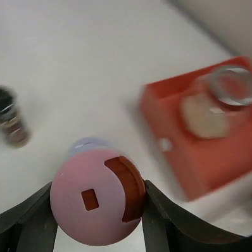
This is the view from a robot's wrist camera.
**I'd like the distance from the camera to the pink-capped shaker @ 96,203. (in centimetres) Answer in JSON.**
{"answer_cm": 11.8}

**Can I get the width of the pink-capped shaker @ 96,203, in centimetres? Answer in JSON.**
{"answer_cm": 4.6}

